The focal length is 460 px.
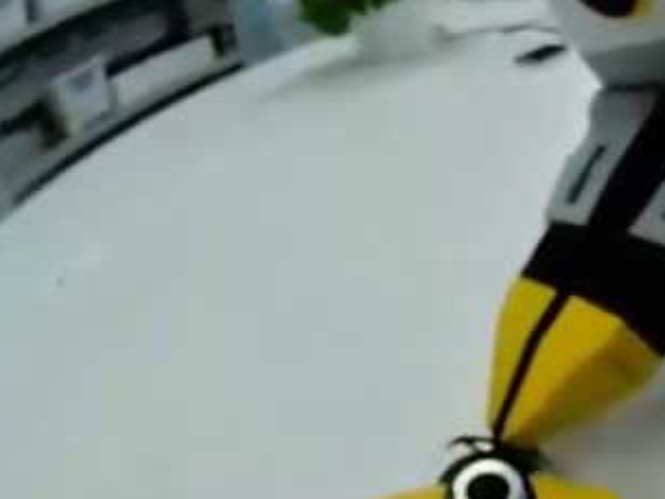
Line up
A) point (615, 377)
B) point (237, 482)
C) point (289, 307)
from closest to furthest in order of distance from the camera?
1. point (615, 377)
2. point (237, 482)
3. point (289, 307)

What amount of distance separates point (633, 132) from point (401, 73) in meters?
0.574

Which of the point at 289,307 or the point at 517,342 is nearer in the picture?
the point at 517,342

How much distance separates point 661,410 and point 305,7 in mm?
771

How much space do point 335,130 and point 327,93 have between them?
0.660 ft

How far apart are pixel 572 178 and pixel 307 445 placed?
140mm

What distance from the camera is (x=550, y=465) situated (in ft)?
0.423

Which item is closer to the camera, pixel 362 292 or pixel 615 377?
pixel 615 377

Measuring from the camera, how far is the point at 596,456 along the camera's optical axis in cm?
12.4

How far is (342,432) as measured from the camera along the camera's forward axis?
0.560 ft

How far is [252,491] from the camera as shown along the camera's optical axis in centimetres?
16.1

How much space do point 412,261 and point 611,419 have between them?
13.7 centimetres

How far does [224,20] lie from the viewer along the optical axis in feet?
8.916

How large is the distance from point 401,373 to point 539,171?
0.187 m

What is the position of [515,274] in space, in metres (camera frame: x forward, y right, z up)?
(0.213, 0.088, -0.012)

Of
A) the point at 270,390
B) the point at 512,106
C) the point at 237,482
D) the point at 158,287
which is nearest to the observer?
the point at 237,482

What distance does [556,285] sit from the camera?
0.411ft

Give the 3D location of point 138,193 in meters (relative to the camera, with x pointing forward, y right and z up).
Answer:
(0.534, -0.241, 0.067)

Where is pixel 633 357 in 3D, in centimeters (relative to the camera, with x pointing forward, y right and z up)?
(9.7, 7.4, -2.8)

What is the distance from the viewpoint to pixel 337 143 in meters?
0.450

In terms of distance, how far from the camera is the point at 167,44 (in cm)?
252.9

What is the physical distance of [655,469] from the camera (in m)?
0.110

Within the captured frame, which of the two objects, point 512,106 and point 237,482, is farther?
point 512,106
